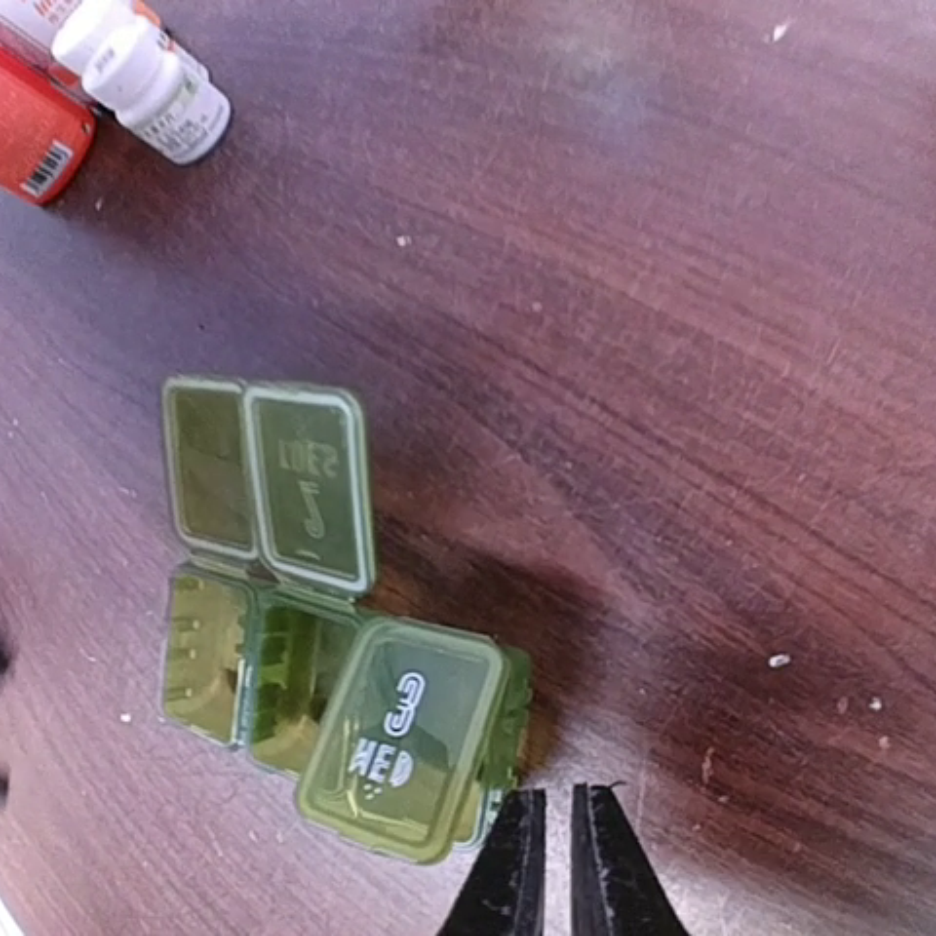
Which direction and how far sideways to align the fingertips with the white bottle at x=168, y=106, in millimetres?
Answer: 124 millimetres to the left
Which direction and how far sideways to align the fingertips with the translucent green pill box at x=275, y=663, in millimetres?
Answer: 59 millimetres to the left
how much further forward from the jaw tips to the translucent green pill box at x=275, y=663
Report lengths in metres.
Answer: 0.038 metres
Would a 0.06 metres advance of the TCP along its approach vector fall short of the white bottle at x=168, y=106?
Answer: yes
